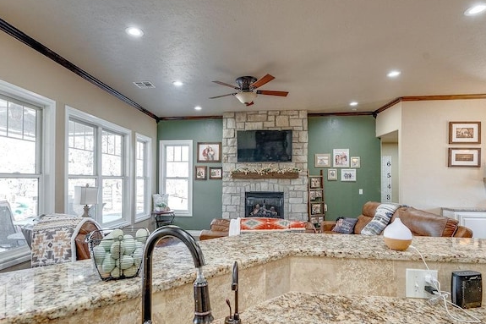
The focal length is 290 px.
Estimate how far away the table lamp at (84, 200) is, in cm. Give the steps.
Endpoints: (86, 184), (86, 217)
Physical span ~ 40.6 cm
Span in the image = 217 - 184 = 33 px
Distance = focal length * physical span / span in the image = 290 * 40.6 / 33 = 356.8 cm
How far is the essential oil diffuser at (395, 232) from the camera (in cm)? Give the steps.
Endpoints: (387, 226), (408, 247)
Physical span ~ 12.7 cm
Span in the image = sqrt((408 - 387)**2 + (247 - 226)**2) = 30 px
Distance = focal length * physical span / span in the image = 290 * 12.7 / 30 = 122.8 cm
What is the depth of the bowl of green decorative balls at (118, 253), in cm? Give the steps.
Endpoints: (86, 241), (146, 241)
Physical span ~ 18.1 cm
Span in the image = 146 - 86 = 60 px
Distance = focal length * physical span / span in the image = 290 * 18.1 / 60 = 87.5 cm
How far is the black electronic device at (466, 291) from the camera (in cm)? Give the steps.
Endpoints: (466, 270), (466, 308)
Physical span ~ 14.0 cm
Span in the image = 308 - 270 = 38 px
Distance = focal length * physical span / span in the image = 290 * 14.0 / 38 = 106.8 cm
